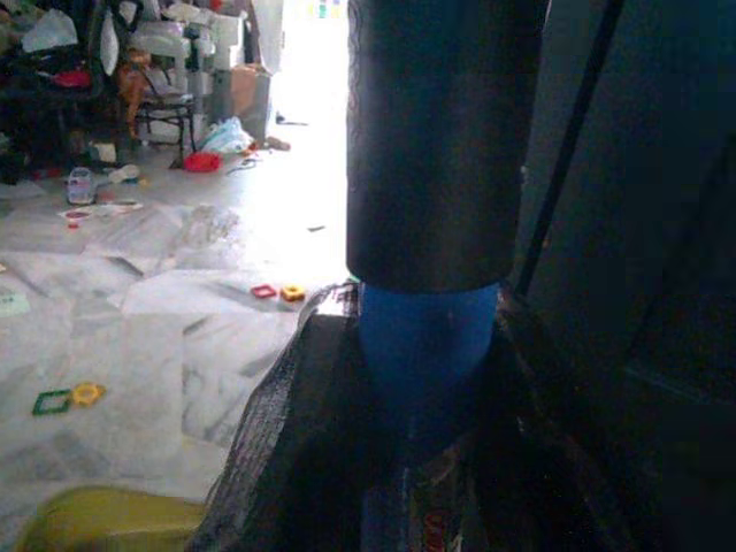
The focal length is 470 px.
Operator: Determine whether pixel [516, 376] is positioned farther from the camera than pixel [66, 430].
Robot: nope
